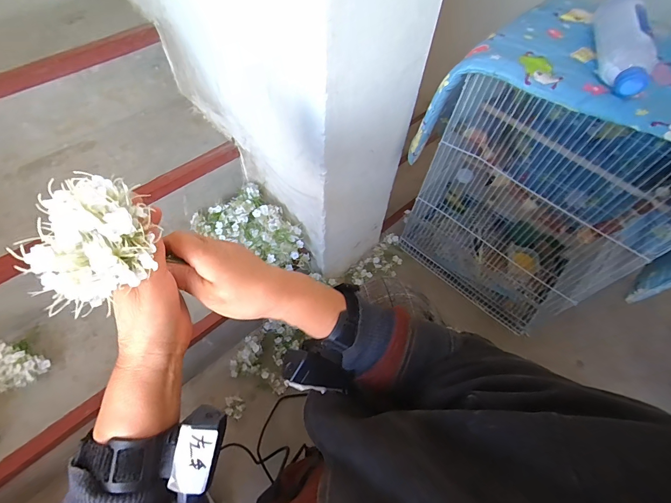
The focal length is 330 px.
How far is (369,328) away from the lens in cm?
32.3

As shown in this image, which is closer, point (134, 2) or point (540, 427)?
point (540, 427)

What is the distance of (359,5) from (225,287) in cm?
35.6

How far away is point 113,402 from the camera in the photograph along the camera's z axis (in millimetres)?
252

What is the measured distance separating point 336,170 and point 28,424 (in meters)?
0.773

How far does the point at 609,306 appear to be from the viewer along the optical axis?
3.045ft

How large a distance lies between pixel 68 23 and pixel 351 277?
90.4 cm

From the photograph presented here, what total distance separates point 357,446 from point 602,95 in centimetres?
54.9

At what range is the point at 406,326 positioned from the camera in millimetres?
343

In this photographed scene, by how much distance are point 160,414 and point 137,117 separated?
2.687 ft

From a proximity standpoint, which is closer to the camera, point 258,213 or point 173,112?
point 258,213

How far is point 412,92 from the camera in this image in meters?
0.593

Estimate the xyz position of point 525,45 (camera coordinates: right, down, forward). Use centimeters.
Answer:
(30.2, -33.0, 54.0)

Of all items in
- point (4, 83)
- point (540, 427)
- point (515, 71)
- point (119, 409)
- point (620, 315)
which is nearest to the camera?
point (540, 427)

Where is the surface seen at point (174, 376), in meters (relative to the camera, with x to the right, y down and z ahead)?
(-0.137, 0.105, 0.278)

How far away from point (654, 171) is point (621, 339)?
567 mm

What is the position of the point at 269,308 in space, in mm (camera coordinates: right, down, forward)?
(-59, 50, 294)

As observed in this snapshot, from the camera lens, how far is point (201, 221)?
2.646ft

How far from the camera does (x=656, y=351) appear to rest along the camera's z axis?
933 millimetres

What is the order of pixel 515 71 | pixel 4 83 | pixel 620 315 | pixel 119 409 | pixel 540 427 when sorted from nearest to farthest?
1. pixel 540 427
2. pixel 119 409
3. pixel 515 71
4. pixel 4 83
5. pixel 620 315

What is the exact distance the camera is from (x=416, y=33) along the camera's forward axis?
491 mm

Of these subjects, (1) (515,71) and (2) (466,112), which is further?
(2) (466,112)

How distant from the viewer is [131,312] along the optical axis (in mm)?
252
